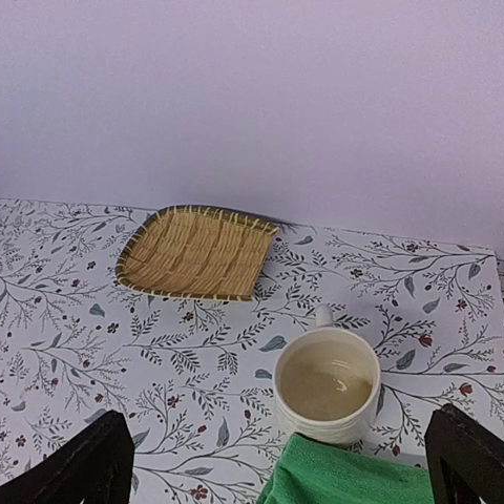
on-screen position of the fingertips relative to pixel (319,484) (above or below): above
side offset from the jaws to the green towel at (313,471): right by 3 centimeters
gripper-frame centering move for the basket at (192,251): left by 12 centimeters, down by 13 centimeters
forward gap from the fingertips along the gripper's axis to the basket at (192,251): 39 centimeters
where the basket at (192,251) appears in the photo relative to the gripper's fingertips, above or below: above
